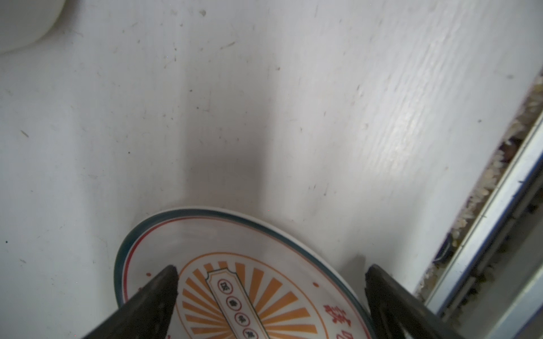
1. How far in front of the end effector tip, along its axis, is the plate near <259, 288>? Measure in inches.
0.4 in
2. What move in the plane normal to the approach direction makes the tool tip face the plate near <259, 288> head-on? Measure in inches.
0.2 in to the left and 1.1 in down
